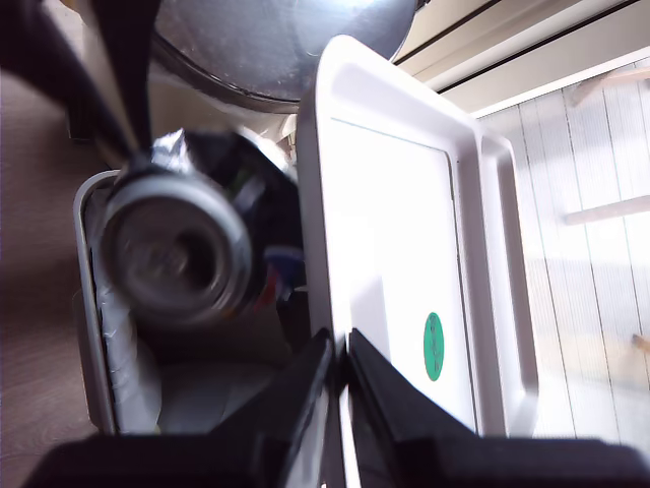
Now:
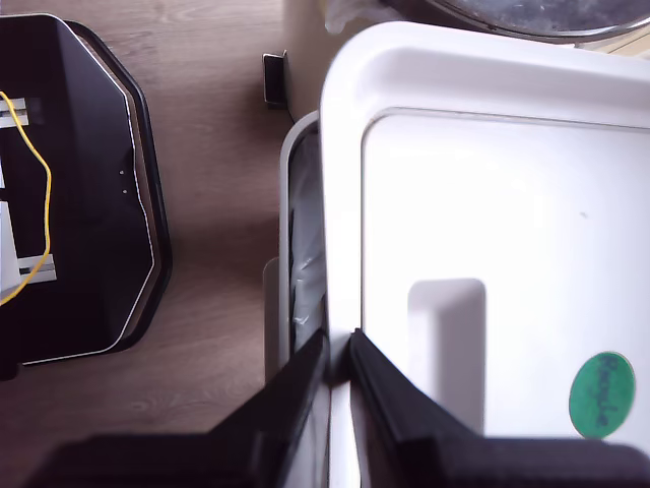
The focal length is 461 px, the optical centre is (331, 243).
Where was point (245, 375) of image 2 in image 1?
[64, 418]
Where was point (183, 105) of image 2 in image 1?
out of view
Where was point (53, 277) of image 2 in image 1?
out of view
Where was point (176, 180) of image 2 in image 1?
out of view
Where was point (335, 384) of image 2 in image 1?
moved
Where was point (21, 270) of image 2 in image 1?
out of view
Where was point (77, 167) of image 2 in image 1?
out of view
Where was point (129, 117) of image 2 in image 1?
out of view
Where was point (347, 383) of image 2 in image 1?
moved
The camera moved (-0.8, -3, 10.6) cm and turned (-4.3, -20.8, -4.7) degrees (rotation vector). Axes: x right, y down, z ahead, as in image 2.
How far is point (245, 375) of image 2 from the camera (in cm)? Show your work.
Match in image 1: (64, 418)
Lens distortion: small
Without the rotation = (64, 418) rotated by (4.3, 20.8, 4.7) degrees = (249, 347)
Shift in y = 347 - 375 = -28 px
Pixels from centre = 347 - 243 = 104 px
Depth = (focal length * move down - pixels from centre * move ahead) / shift = (461 * (-3) - 104 * 10.6) / (-28) = (-1383 - 1102.4) / (-28) = -2485.4 / (-28) = 88.8 cm
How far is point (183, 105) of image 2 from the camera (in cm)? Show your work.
Match in image 1: out of view, so can't triangulate
Depth by eye ~ 86.1 cm
